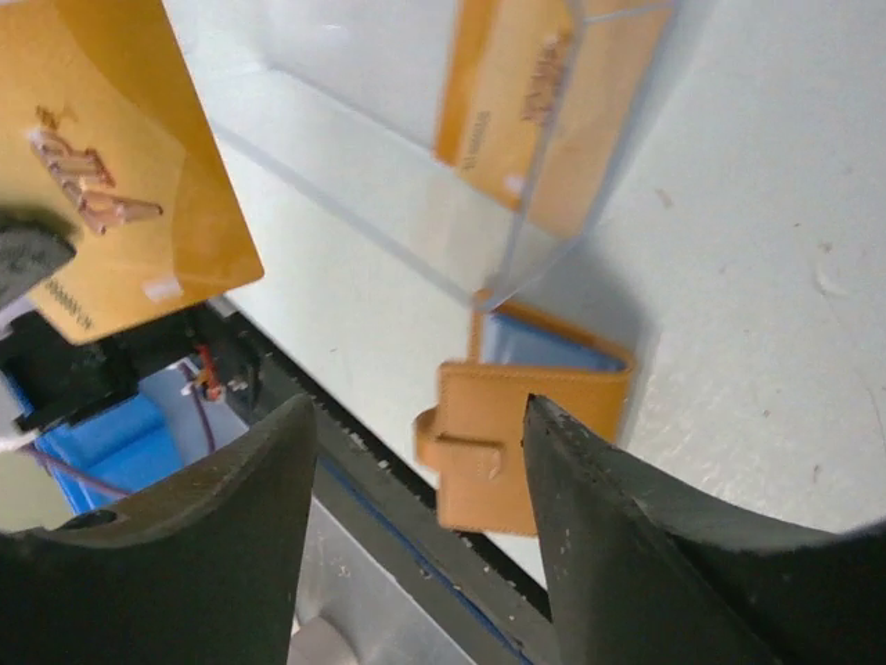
<question>The tan-orange credit card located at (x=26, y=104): which way does the card holder located at (x=521, y=349) have to move to get there, right or left?</question>
<answer>left</answer>
<question>To reach where the tan-orange credit card sits, must the card holder located at (x=521, y=349) move closer to the camera or farther from the camera?</question>
<answer>closer</answer>
<question>Is the tan-orange credit card located up or down from the card holder located at (x=521, y=349), as seen in the picture?</question>
<answer>up</answer>
